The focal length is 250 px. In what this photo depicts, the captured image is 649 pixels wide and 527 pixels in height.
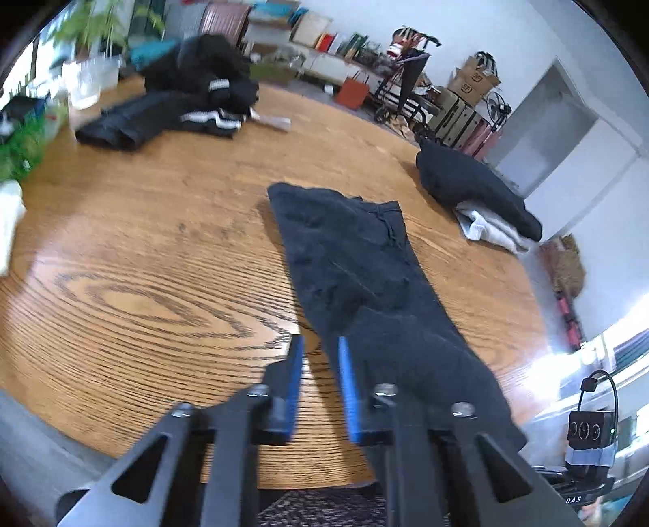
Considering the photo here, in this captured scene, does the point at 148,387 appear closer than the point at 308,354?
Yes

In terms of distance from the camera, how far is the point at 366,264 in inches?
9.18

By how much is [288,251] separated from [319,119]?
37.4 centimetres

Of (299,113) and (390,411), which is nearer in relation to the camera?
(390,411)

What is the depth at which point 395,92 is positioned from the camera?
1627mm

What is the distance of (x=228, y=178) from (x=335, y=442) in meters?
0.279

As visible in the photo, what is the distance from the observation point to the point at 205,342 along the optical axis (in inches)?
6.41

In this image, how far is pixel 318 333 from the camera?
190 mm

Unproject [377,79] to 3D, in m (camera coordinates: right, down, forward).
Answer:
(0.460, -1.653, 1.555)

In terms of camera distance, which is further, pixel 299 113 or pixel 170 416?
pixel 299 113

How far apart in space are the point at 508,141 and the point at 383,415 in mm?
4083

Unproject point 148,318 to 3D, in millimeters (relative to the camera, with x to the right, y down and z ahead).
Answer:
(-129, 30, 152)

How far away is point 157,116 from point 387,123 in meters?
2.093

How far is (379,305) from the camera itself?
21.2cm

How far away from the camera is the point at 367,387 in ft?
0.270

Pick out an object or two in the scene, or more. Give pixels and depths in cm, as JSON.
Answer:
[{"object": "wood table", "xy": [162, 243], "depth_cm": 18.5}]

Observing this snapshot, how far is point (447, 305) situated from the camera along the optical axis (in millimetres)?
291

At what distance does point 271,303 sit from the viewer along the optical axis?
0.200 meters
